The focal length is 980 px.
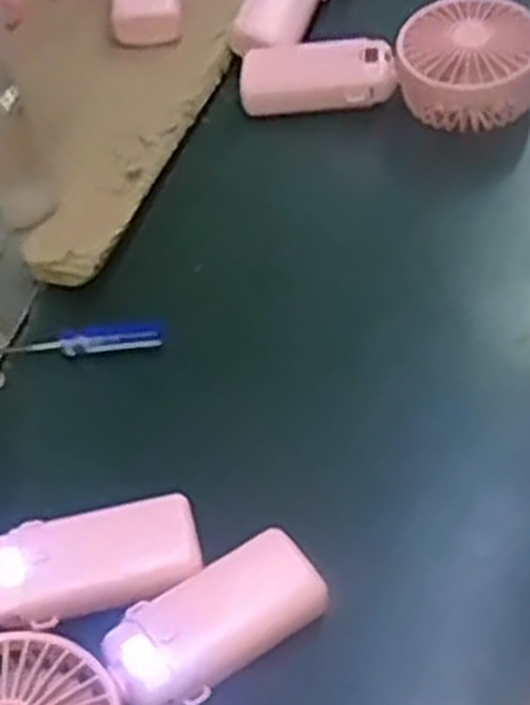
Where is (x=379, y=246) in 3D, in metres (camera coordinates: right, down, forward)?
(0.065, -0.059, 0.555)

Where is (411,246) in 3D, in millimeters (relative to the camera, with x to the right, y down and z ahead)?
(83, -59, 554)

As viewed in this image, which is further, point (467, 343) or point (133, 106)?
point (133, 106)

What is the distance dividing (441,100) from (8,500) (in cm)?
33.7

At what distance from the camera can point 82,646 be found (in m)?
0.410

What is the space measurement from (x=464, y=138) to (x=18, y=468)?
0.325 metres

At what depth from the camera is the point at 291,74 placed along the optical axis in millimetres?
618

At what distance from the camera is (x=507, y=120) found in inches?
23.58

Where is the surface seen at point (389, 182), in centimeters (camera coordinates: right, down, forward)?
(7.4, -9.9, 58.3)

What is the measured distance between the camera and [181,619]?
1.317 feet

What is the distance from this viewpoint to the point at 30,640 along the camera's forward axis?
39.6 centimetres

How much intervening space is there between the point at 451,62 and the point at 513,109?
0.047 metres

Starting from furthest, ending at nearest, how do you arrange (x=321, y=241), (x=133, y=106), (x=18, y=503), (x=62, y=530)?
(x=133, y=106) > (x=321, y=241) > (x=18, y=503) > (x=62, y=530)

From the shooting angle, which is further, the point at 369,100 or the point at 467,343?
the point at 369,100

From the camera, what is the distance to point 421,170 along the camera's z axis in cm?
58.9

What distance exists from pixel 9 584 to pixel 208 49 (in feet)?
1.228

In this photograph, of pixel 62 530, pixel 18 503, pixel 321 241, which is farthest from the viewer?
pixel 321 241

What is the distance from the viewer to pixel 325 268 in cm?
54.9

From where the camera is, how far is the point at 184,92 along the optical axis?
2.062 feet

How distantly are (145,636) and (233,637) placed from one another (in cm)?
3.6

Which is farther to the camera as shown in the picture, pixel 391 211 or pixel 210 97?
pixel 210 97

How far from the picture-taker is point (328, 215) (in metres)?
0.570
